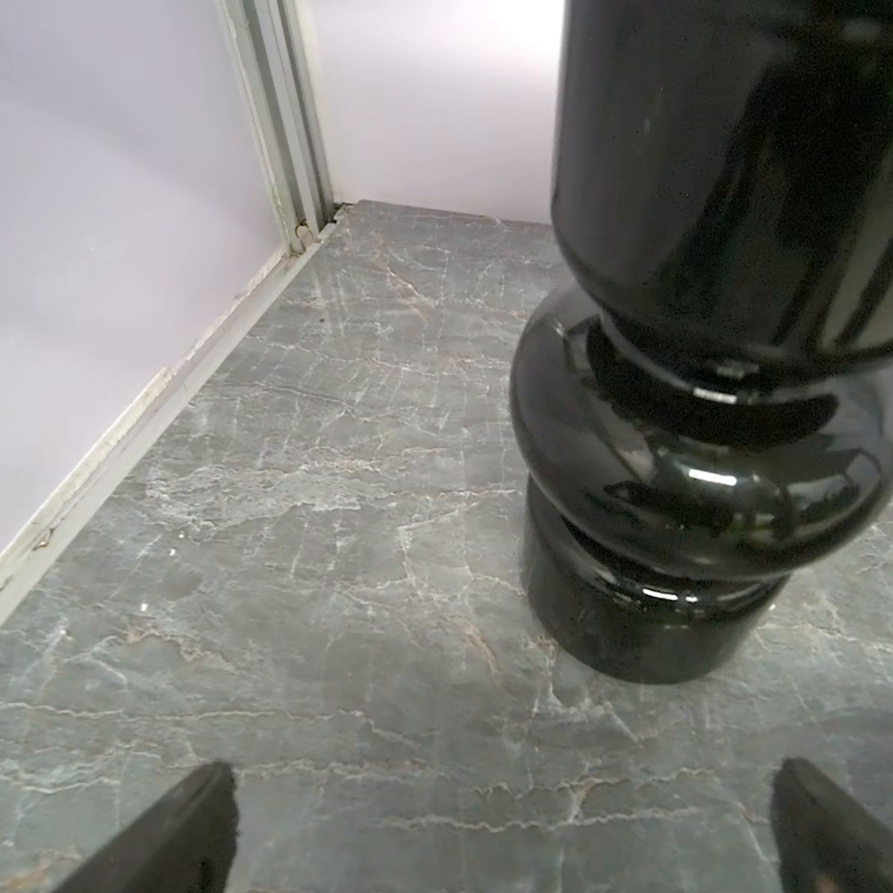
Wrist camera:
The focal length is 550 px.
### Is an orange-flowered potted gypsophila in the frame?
No.

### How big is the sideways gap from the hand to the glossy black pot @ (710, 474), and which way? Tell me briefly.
Close to 0.048 meters to the right.

